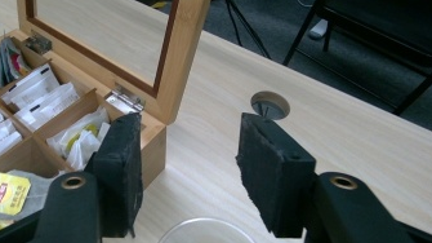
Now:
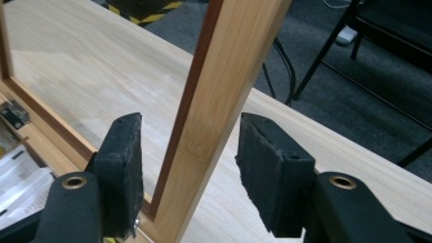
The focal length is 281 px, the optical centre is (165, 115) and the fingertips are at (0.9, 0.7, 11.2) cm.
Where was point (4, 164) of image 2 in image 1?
[34, 77]
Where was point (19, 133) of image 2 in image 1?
[44, 57]
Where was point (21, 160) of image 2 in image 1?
[46, 76]
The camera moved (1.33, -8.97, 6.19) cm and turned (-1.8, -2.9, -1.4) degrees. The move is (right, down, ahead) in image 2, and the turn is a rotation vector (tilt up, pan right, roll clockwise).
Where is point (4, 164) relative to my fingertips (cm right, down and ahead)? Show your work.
Match in image 1: (34, 77)
Lens distortion: small
With the camera's turn undone = (34, 77) rotated by (1.8, 2.9, 1.4) degrees = (51, 66)
Shift in y = 66 - 164 = -98 px
Pixels from centre = 66 - 115 = -49 px
Depth = (focal length * move down - pixels from centre * move ahead) / shift = (281 * (-8.97) - (-49) * 6.19) / (-98) = (-2520.57 - (-303.31)) / (-98) = -2217.26 / (-98) = 22.6 cm
Right of the camera = (x - centre x) * depth / focal length = (4 - 165) * 22.6 / 281 = -12.9 cm
Down from the camera = (y - centre y) * depth / focal length = (164 - 115) * 22.6 / 281 = 3.9 cm
From the fingertips = (right, down, depth) - fingertips = (-12.9, 3.9, 22.6) - (0.9, 0.7, 11.2) = (-13.8, 3.2, 11.4) cm
Between the fingers? no
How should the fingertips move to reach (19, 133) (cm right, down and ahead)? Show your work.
Match in image 1: (44, 57)
Lens distortion: small
With the camera's turn undone = (44, 57) rotated by (1.8, 2.9, 1.4) degrees = (61, 46)
Shift in y = 46 - 133 = -87 px
Pixels from centre = 46 - 115 = -69 px
Depth = (focal length * move down - pixels from centre * move ahead) / shift = (281 * (-8.97) - (-69) * 6.19) / (-87) = (-2520.57 - (-427.11)) / (-87) = -2093.46 / (-87) = 24.1 cm
Right of the camera = (x - centre x) * depth / focal length = (19 - 165) * 24.1 / 281 = -12.5 cm
Down from the camera = (y - centre y) * depth / focal length = (133 - 115) * 24.1 / 281 = 1.5 cm
From the fingertips = (right, down, depth) - fingertips = (-12.5, 1.5, 24.1) - (0.9, 0.7, 11.2) = (-13.4, 0.8, 12.9) cm
Between the fingers? no
